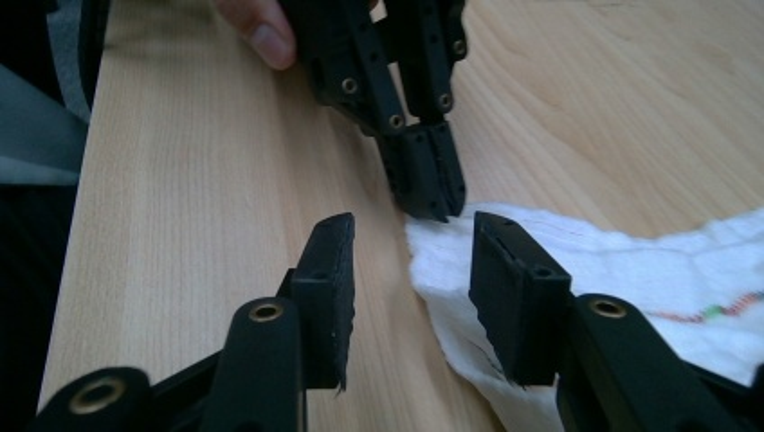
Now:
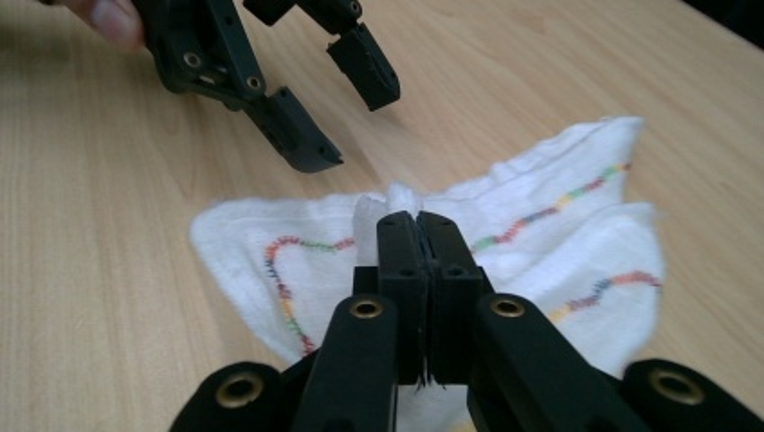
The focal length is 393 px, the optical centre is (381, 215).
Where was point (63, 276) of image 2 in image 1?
[254, 259]
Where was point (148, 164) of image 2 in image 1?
[330, 153]
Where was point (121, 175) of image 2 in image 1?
[305, 160]
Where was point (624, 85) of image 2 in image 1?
out of view
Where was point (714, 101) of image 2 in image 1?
out of view
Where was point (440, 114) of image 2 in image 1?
[626, 149]
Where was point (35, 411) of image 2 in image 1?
hidden
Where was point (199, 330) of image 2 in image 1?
[390, 348]
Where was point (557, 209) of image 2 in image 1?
out of view
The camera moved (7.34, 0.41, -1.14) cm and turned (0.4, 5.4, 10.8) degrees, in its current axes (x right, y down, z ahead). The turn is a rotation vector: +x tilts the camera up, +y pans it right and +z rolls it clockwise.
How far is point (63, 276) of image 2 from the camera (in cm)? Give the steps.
In image 1: (254, 259)
Lens distortion: small
Without the rotation = (254, 259) rotated by (-0.4, -5.4, -10.8) degrees = (223, 291)
Shift in x = 223 - 63 = 160 px
Pixels from centre = 223 - 381 = -158 px
Depth = (focal length · move right - pixels from centre · move ahead) / shift = (393 · 7.34 - (-158) · (-1.14)) / 160 = (2884.62 - 180.12) / 160 = 2704.5 / 160 = 16.9 cm
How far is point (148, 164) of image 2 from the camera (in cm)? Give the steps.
In image 1: (330, 153)
Lens distortion: small
Without the rotation = (330, 153) rotated by (-0.4, -5.4, -10.8) degrees = (281, 169)
Shift in x = 281 - 148 = 133 px
Pixels from centre = 281 - 381 = -100 px
Depth = (focal length · move right - pixels from centre · move ahead) / shift = (393 · 7.34 - (-100) · (-1.14)) / 133 = (2884.62 - 114) / 133 = 2770.62 / 133 = 20.8 cm
